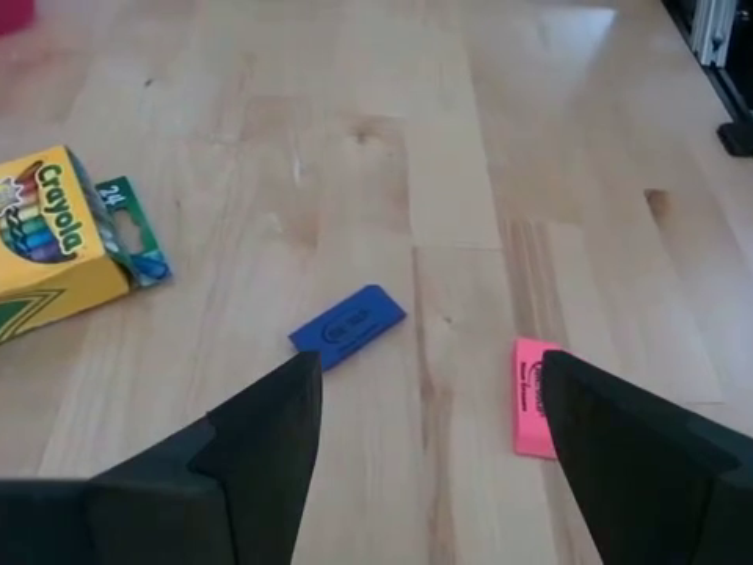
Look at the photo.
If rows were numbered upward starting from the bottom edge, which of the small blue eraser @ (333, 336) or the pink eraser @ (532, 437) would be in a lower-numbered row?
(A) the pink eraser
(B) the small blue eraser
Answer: (A) the pink eraser
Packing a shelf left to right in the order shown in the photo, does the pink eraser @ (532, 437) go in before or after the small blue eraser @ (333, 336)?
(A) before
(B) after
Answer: (B) after
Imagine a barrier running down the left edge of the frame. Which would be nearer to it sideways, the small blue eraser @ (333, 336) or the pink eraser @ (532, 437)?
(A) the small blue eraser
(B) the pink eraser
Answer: (A) the small blue eraser
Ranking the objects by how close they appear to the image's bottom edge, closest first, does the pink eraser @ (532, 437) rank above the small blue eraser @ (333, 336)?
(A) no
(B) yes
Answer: (B) yes
